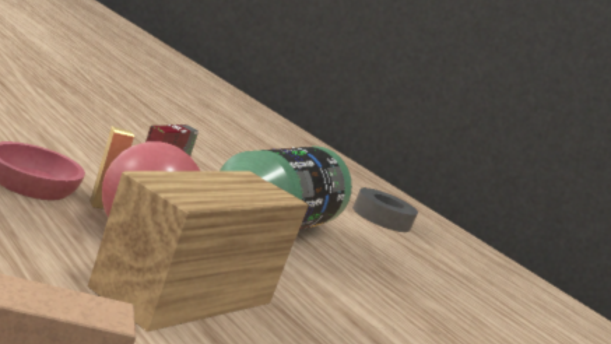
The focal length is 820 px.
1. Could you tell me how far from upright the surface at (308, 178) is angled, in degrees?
44
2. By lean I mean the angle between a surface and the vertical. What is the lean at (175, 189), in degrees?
90
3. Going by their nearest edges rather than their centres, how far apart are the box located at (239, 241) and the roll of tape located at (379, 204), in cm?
28
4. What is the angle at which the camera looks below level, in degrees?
13
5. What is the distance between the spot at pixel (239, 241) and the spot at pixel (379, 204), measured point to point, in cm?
35
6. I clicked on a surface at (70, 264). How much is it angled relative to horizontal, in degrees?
0
